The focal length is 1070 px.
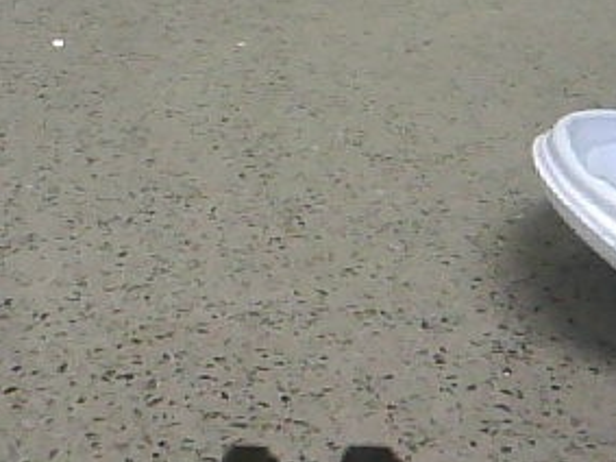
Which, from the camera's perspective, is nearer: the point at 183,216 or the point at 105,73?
the point at 183,216

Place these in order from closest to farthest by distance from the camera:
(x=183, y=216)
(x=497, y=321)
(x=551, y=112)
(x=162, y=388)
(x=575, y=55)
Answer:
(x=162, y=388) < (x=497, y=321) < (x=183, y=216) < (x=551, y=112) < (x=575, y=55)

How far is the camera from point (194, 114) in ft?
1.238

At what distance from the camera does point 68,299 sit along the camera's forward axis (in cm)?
27.3

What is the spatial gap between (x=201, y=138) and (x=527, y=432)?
168 mm

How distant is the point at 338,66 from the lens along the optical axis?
0.423 meters

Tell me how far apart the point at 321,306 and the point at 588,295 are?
0.236 feet

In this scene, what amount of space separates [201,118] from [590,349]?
0.168 metres

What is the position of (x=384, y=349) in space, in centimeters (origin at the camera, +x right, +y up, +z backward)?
(1.8, -2.9, -26.0)

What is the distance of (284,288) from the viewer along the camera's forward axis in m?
0.282

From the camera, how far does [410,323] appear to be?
0.270 m

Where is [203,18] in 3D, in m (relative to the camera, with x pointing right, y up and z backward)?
(-0.046, 0.093, -0.467)

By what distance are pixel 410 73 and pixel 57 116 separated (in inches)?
5.45

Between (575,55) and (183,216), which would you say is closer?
(183,216)

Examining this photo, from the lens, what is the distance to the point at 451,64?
431 mm

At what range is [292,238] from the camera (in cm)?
30.4

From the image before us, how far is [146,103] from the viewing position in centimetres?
38.3

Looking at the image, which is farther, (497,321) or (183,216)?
(183,216)

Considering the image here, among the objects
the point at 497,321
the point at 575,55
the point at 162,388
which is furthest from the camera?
the point at 575,55

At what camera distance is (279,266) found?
0.955ft

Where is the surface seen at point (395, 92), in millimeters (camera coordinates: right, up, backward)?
(33, 52, -403)

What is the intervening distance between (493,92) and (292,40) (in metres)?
0.091

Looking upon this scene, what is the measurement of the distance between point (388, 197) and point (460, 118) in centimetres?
6.9
